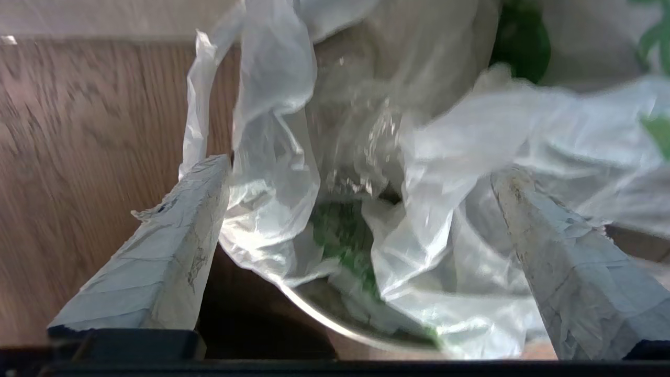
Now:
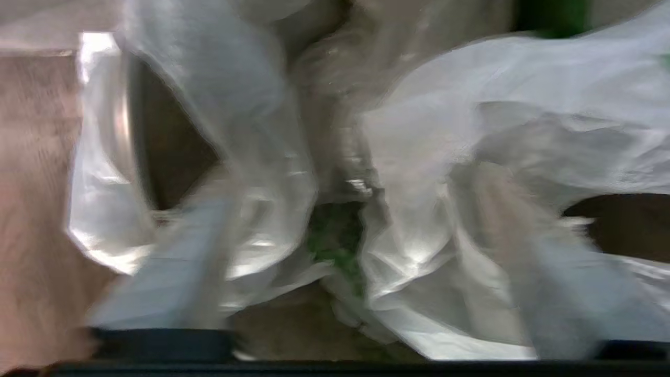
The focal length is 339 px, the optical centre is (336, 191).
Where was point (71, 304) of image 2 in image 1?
[40, 295]
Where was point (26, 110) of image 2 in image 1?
out of view
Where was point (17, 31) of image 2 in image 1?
out of view
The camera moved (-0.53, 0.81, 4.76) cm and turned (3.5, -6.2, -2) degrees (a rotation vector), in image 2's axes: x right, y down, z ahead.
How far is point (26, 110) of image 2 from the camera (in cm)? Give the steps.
Match in image 1: out of view, so can't triangulate
Depth ≈ 41.5 cm
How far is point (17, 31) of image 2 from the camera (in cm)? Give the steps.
Match in image 1: out of view, so can't triangulate
Depth ≈ 38.6 cm
